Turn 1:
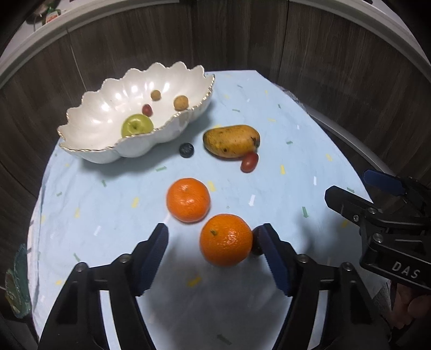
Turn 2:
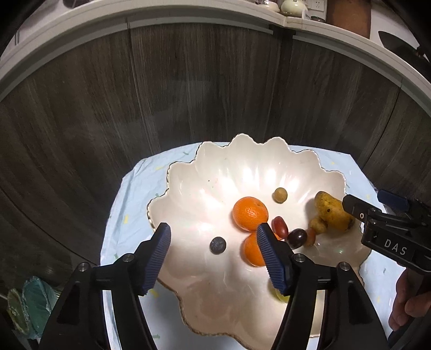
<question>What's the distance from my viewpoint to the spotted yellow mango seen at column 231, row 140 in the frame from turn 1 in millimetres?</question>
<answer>195 millimeters.</answer>
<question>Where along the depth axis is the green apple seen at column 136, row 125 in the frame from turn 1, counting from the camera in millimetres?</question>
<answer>194 millimeters.</answer>
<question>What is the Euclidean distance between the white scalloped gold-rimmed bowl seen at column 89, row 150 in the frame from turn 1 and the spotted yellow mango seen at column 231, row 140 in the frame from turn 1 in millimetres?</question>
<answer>168 millimeters.</answer>
